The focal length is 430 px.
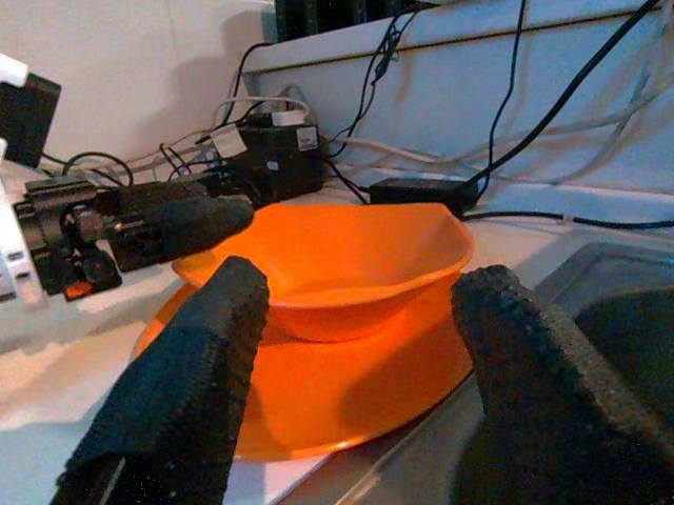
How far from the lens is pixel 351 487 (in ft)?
0.586

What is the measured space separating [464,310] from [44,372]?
29.7 cm

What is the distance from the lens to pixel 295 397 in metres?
0.226

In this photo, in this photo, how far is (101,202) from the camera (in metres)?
0.229

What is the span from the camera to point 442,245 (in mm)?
302

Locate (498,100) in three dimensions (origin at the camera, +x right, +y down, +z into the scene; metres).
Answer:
(0.178, -0.162, 0.461)

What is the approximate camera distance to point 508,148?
0.467 meters

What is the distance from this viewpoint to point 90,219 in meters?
0.205

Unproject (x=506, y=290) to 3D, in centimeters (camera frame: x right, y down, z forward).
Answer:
(3.4, 0.9, 8.5)

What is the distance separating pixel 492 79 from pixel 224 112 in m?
0.497

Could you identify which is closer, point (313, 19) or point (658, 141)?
point (658, 141)

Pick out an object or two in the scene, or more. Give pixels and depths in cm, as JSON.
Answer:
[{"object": "orange plate", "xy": [348, 396], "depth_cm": 22.2}]

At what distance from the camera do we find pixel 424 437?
200 mm

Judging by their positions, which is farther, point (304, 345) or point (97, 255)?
point (304, 345)

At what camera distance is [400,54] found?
1.777ft

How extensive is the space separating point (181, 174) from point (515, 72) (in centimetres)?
56.6

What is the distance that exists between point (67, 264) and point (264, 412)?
0.123 meters
